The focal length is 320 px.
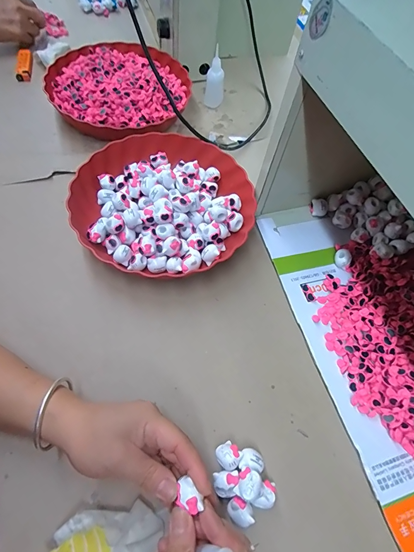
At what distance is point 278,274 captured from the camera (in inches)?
16.84

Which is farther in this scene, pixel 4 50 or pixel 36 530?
pixel 4 50

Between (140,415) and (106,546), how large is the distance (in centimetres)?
11.9

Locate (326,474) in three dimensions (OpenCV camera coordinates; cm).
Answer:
(12.4, 20.7, 33.2)

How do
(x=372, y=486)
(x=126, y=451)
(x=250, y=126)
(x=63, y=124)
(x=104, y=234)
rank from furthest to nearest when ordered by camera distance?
(x=250, y=126) > (x=63, y=124) > (x=104, y=234) > (x=372, y=486) > (x=126, y=451)

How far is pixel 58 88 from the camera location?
55.0cm

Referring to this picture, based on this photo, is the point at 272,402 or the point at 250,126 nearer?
the point at 272,402

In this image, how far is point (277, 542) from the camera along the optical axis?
11.91 inches

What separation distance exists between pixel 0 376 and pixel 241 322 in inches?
10.15

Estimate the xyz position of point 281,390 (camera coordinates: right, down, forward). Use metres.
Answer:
(0.086, 0.133, 0.368)

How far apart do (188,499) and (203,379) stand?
13.1 centimetres

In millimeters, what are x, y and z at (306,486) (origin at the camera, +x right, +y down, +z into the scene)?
(103, 218, 329)

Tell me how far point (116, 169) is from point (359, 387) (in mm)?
439

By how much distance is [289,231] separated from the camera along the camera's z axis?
1.537 ft

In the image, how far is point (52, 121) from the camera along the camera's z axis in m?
0.550

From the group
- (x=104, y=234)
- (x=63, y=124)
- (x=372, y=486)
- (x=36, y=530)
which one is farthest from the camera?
(x=63, y=124)

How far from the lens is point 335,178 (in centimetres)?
46.1

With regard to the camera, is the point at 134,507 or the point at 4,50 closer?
the point at 134,507

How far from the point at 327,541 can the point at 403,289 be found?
11.42 inches

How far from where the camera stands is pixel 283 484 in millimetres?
329

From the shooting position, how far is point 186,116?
0.597 m

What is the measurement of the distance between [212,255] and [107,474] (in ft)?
0.855

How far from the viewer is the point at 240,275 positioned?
0.431m
